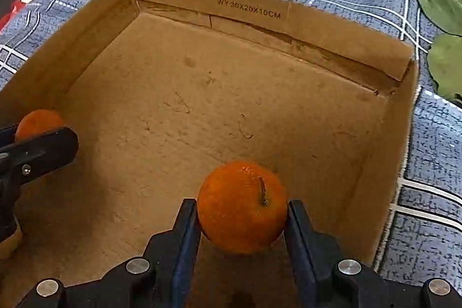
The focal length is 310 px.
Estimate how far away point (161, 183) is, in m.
0.148
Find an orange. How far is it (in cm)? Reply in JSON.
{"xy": [242, 203], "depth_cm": 10.3}
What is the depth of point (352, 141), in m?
0.154
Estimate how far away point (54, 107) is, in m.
0.181
